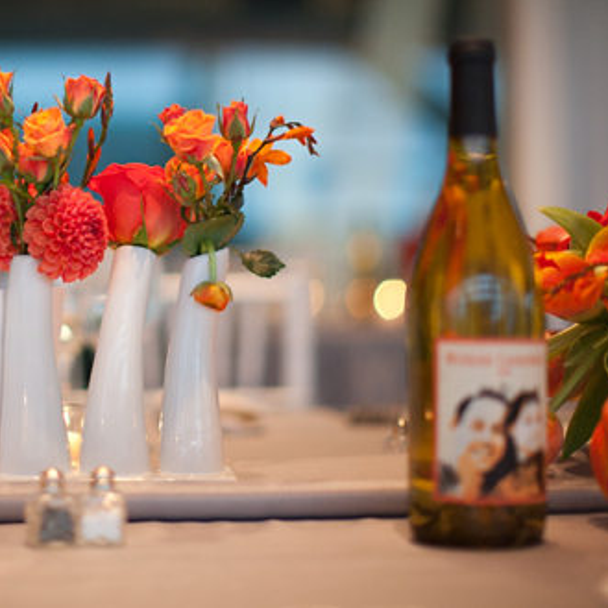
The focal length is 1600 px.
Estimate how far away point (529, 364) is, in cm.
91.5
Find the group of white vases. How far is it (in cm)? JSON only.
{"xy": [37, 370], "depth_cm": 104.5}
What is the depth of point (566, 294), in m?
1.02
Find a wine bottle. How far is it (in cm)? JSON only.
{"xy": [477, 342], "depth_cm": 91.5}
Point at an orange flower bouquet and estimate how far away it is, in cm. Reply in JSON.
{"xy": [222, 182], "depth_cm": 105.3}
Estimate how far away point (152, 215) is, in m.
1.07
